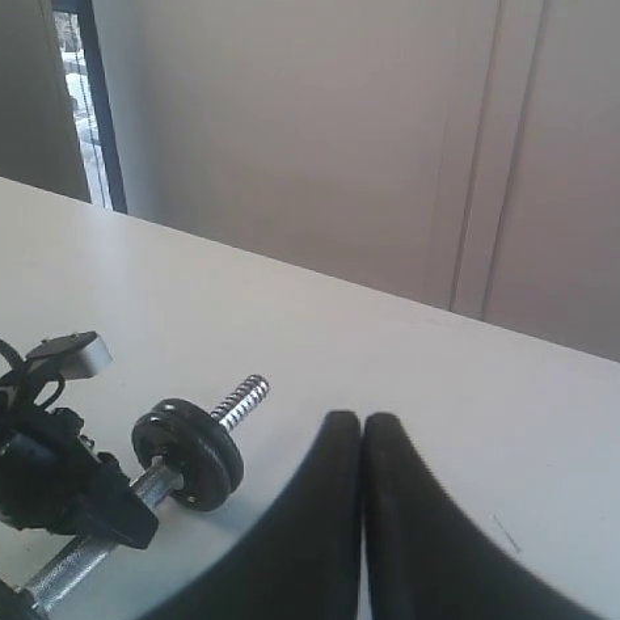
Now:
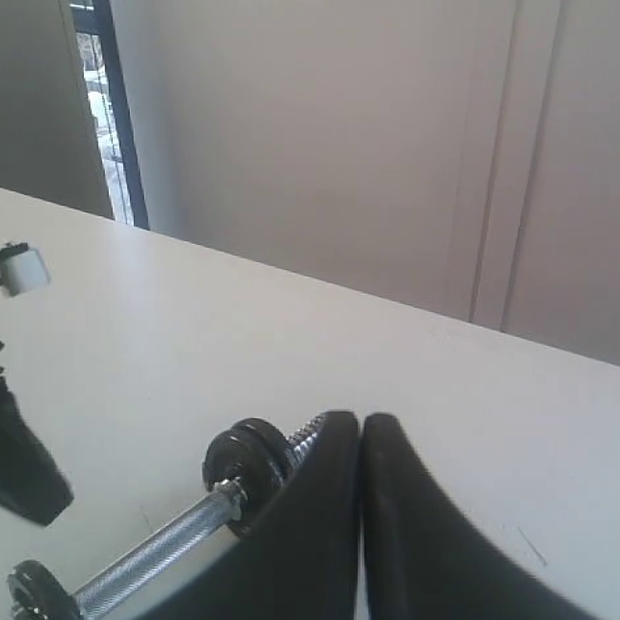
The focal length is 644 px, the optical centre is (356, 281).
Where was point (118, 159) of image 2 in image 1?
[96, 142]
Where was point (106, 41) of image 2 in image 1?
[85, 22]
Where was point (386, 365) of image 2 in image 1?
[365, 353]
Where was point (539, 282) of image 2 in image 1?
[520, 272]
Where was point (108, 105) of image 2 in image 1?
[86, 88]
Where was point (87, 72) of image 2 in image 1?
[65, 53]
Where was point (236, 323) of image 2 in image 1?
[214, 309]
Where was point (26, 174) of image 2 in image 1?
[2, 156]
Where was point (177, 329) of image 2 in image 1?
[154, 315]
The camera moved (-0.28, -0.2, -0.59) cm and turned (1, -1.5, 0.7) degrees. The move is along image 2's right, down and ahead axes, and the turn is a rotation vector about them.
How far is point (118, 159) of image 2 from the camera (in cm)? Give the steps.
Match in image 1: (96, 142)
Lens distortion: small
With the camera's turn undone = (96, 142) rotated by (-1, 1.5, -0.7) degrees = (115, 158)
Shift in x = 115 - 118 = -3 px, too small to triangulate
Estimated depth: about 143.9 cm
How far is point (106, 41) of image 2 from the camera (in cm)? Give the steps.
Match in image 1: (85, 22)
Lens distortion: small
With the camera's turn undone = (85, 22) rotated by (-1, 1.5, -0.7) degrees = (103, 41)
Shift in x = 103 - 106 = -3 px, too small to triangulate
Estimated depth: about 129.0 cm
